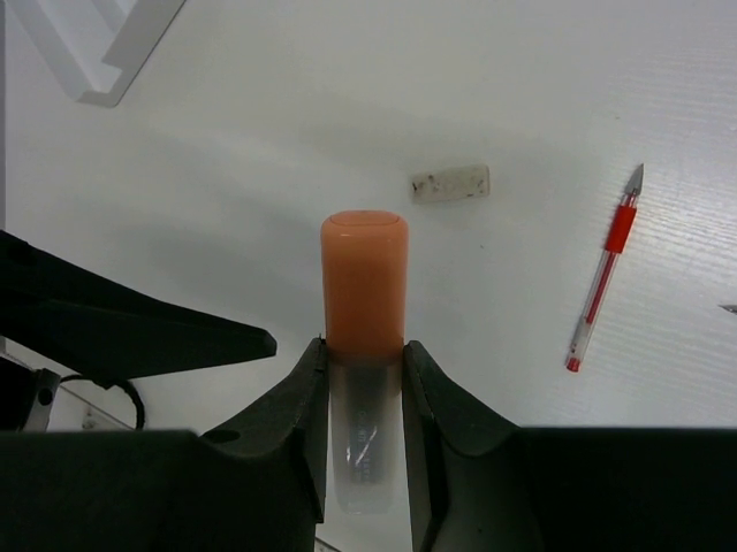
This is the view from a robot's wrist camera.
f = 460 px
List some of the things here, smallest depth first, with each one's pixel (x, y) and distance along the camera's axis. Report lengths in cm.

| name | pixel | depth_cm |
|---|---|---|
| red pen | [623, 220] | 27.8 |
| white eraser | [473, 181] | 30.7 |

